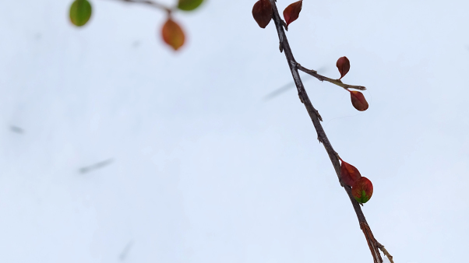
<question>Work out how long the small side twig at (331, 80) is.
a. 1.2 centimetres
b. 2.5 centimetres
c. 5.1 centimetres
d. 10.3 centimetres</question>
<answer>b</answer>
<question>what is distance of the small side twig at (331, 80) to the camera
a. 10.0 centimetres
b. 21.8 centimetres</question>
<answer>b</answer>
